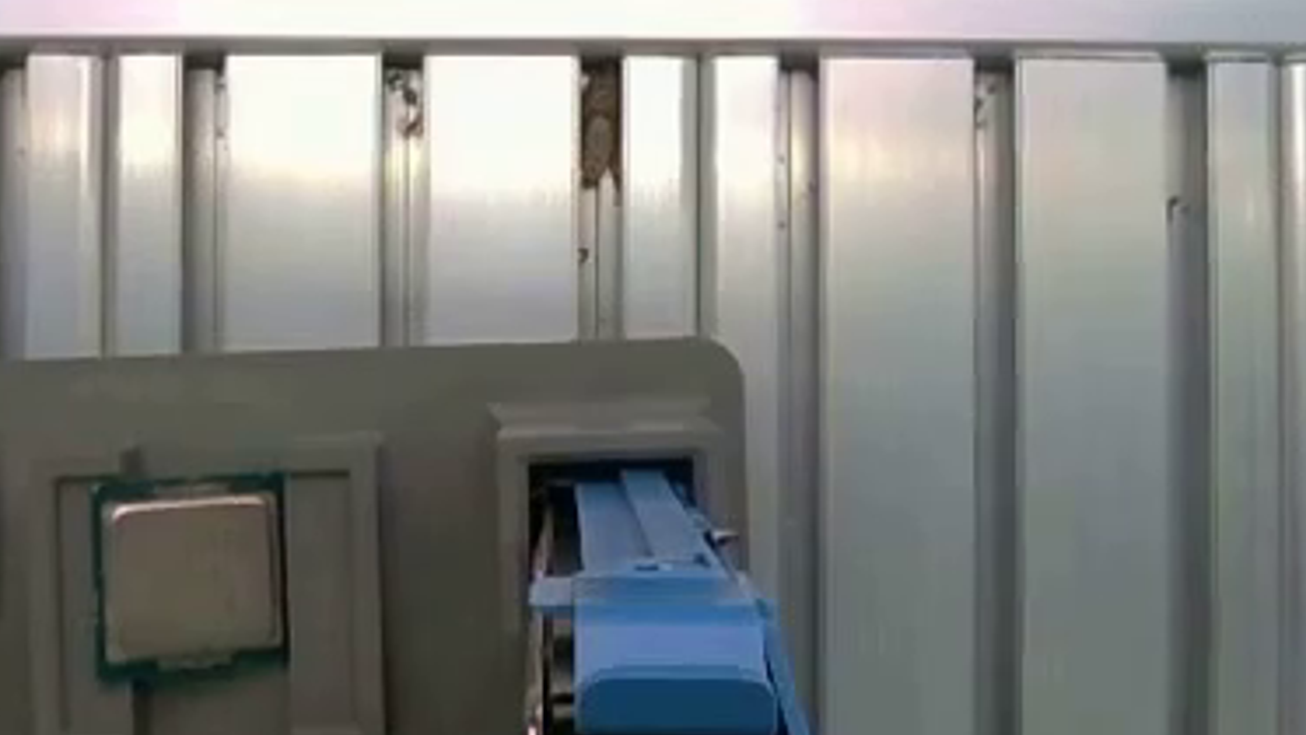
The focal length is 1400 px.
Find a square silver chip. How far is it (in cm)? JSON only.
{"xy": [187, 551], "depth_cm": 26.0}
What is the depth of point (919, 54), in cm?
28.4
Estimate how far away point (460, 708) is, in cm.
26.7
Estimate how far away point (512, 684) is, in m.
0.267
